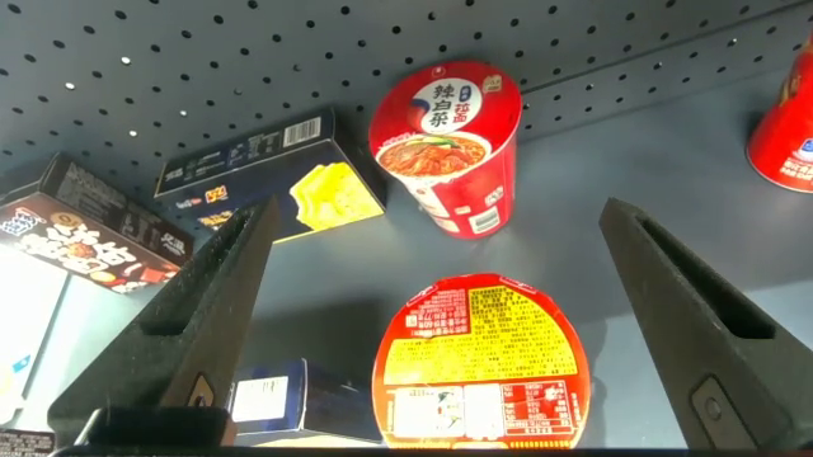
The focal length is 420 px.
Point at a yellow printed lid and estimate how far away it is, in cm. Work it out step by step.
Pixel: (480, 356)
Endpoints: (375, 361), (587, 361)
Span in pixels = 587 - 375 = 212 px
Real span ≈ 9.4 cm
Distance from the camera = focal length * real span / span in pixels = 420 * 9.4 / 212 = 18.6 cm
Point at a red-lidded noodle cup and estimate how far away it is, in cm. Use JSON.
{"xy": [447, 145], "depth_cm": 25.5}
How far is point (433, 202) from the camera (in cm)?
28.2
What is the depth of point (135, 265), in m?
0.399
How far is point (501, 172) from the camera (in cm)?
26.6
